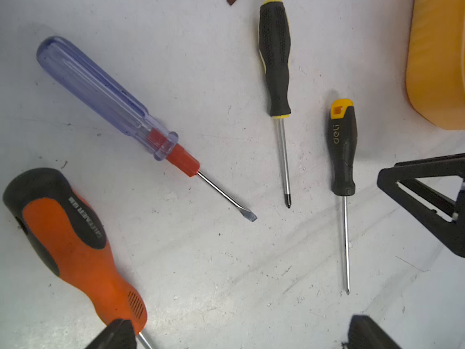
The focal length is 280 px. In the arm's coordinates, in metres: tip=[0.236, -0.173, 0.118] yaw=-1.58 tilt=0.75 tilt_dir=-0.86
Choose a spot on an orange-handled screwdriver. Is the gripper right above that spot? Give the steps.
Orange-handled screwdriver: at (73, 249)
Spot straight below the gripper: (142, 254)
Offset right in the image: about -0.041 m
Offset up in the image: about 0.016 m
Image right, in the arm's axes = (cos(yaw), sin(yaw)) = (cos(-1.58), sin(-1.58)) = (-0.009, -1.000)
Image up, in the arm's axes = (-sin(yaw), cos(yaw)) = (1.000, -0.009)
Move = offset right * image right + offset up * image up = -0.041 * (-0.009, -1.000) + 0.016 * (1.000, -0.009) = (0.016, 0.041) m
Target = tip + move = (0.236, -0.173) + (0.016, 0.041) = (0.252, -0.132) m
Distance to move = sqrt(0.016^2 + 0.041^2) = 0.044 m
Lined up (within 0.02 m)? 0.044 >= 0.02, so no
